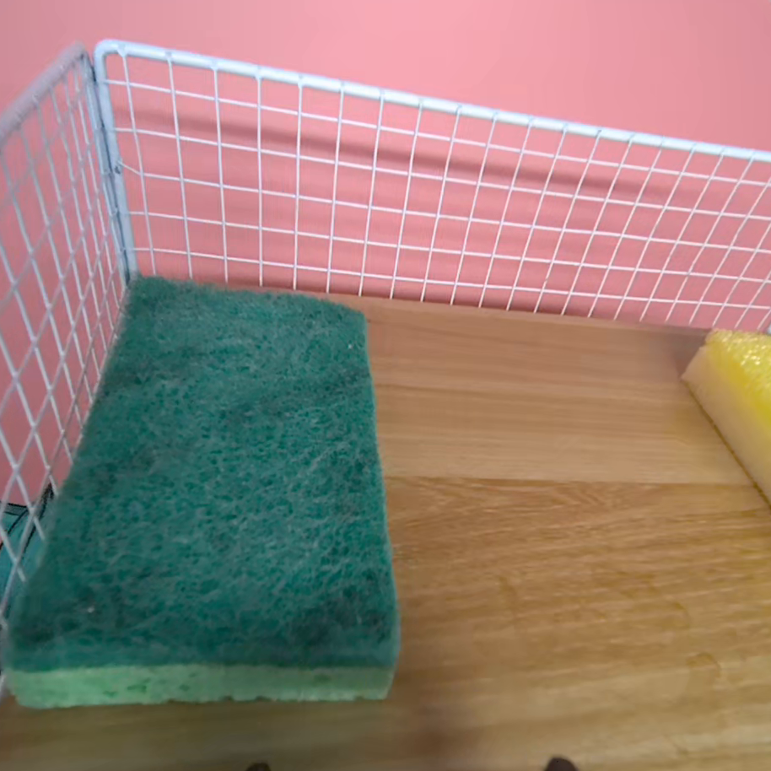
**Question:** State which way the green sponge must move sideways for it to be horizontally centred in the photo.
**Answer:** right

**Question:** Is the green sponge too wide for gripper fingers that max out at 16 cm? (Y/N)
**Answer:** N

